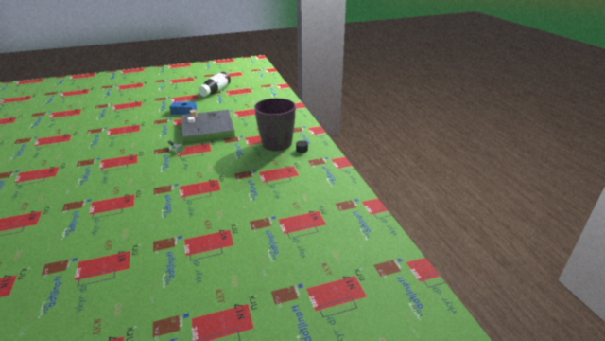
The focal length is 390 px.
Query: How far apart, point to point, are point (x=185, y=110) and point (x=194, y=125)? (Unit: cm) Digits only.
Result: 11
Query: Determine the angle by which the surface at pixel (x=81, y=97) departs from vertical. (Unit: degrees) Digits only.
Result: 90
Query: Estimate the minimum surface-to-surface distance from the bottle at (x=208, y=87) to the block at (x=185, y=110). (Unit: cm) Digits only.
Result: 7
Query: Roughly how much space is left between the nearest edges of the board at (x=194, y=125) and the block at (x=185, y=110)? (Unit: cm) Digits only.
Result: 3
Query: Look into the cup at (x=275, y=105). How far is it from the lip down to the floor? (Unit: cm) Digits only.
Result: 9
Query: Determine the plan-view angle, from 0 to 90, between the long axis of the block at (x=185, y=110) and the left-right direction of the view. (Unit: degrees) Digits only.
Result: 6
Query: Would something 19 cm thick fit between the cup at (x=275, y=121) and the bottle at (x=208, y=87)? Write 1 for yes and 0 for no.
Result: 1
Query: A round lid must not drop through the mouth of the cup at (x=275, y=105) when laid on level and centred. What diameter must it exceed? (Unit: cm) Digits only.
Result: 8
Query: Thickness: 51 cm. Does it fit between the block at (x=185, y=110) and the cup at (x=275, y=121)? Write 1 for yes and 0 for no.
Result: 0
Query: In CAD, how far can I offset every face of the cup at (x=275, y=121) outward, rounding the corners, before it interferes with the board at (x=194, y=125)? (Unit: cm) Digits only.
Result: 7
